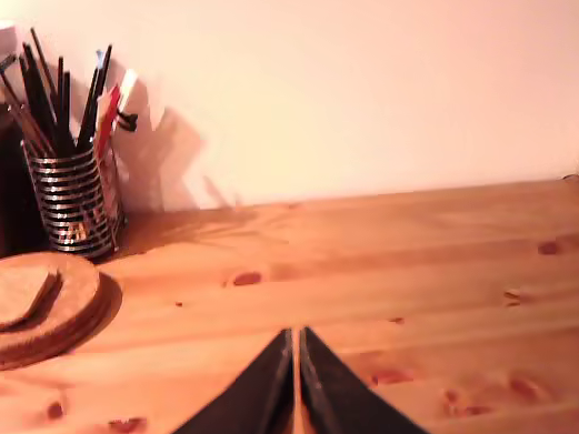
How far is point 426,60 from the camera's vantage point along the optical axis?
0.75 m

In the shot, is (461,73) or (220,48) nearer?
(220,48)

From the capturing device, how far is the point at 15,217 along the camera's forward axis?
648 millimetres

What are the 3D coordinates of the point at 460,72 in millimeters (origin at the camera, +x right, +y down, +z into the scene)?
(256, -217, 772)

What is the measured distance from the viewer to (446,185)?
34.18 inches

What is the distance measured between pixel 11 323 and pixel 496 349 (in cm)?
48.7

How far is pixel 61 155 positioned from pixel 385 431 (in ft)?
2.00

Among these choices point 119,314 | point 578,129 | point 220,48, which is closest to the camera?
point 119,314

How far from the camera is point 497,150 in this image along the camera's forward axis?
851 mm

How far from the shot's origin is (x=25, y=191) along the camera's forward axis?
2.169 feet

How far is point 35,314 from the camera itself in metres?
0.51

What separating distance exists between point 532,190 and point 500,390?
48.4cm

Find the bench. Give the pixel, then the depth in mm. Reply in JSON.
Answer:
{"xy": [416, 251], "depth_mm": 683}

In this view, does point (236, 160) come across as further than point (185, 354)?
Yes

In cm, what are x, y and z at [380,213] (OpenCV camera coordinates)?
(14.2, -0.5, 78.6)

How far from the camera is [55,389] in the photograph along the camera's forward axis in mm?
468

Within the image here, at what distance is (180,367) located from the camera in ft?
1.61

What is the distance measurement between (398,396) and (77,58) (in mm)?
573
